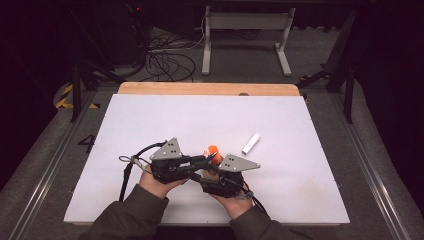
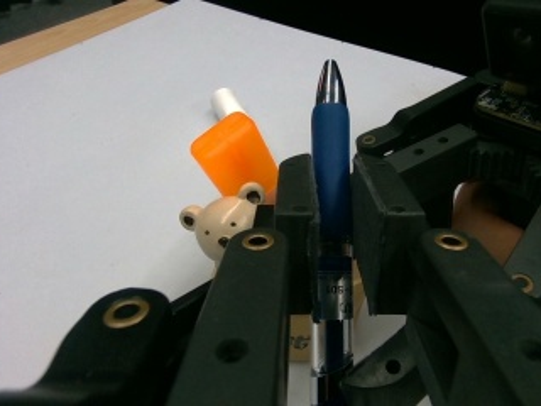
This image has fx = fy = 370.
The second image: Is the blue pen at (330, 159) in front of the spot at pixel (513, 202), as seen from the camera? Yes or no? Yes.
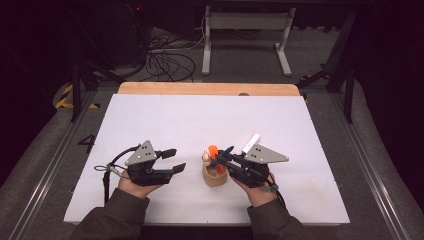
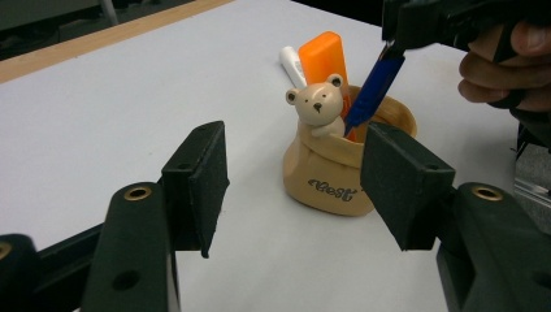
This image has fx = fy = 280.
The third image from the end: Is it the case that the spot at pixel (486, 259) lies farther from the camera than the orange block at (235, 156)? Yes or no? No.
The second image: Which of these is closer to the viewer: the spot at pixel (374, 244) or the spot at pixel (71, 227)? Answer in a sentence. The spot at pixel (374, 244) is the nearer one.
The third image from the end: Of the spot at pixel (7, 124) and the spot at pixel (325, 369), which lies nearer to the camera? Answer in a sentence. I'd say the spot at pixel (325, 369).
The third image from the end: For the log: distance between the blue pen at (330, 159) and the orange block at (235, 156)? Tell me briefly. Approximately 5.4 centimeters.
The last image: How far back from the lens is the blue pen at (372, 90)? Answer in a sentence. I'd estimate 17.3 centimeters.
